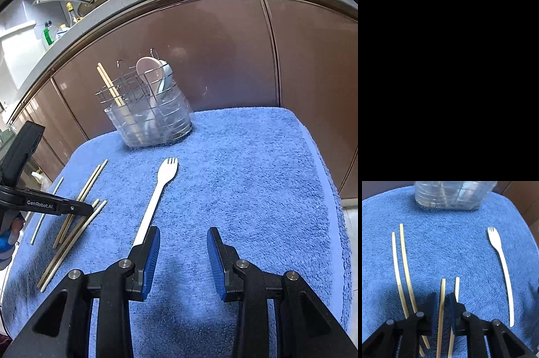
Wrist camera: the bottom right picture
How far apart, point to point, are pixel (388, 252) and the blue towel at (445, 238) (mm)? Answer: 90 millimetres
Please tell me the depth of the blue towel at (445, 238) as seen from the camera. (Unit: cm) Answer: 14.9 centimetres
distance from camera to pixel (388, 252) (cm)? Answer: 12.3 centimetres
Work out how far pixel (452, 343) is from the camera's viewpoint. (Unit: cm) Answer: 11.1 centimetres
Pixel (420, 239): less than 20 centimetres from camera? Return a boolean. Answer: true
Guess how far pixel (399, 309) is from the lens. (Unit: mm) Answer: 110 millimetres
